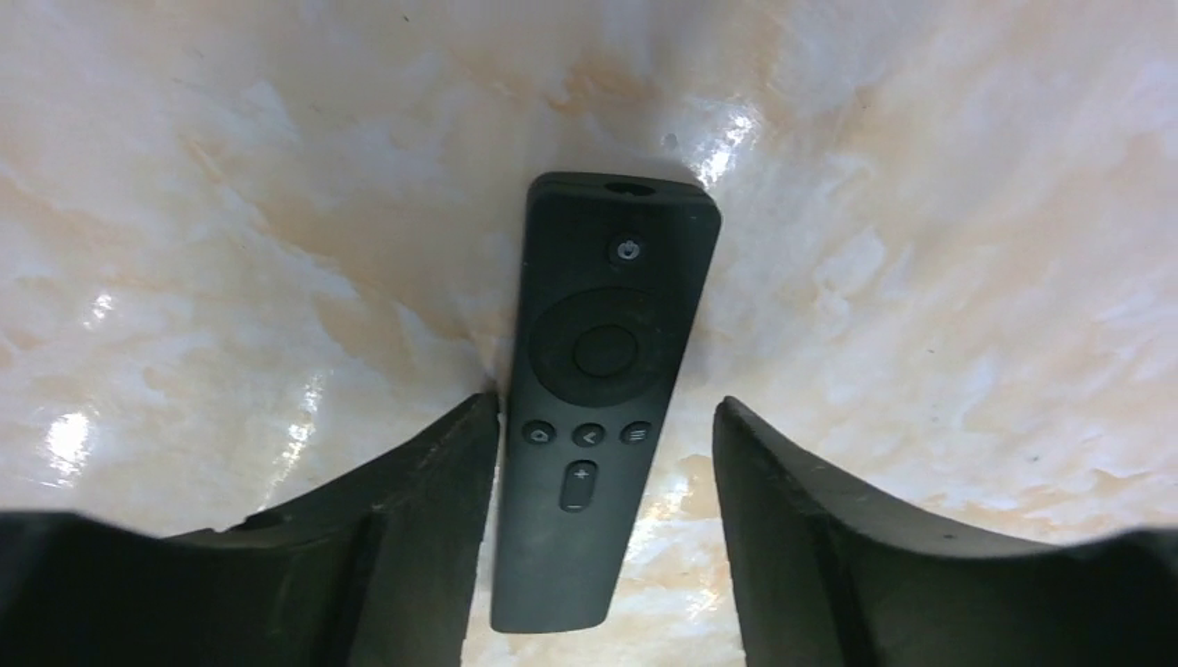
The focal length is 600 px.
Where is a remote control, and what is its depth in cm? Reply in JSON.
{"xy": [620, 235], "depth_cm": 11.7}
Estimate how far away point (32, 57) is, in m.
0.095
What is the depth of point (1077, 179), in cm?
13.6
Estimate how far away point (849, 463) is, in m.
0.186
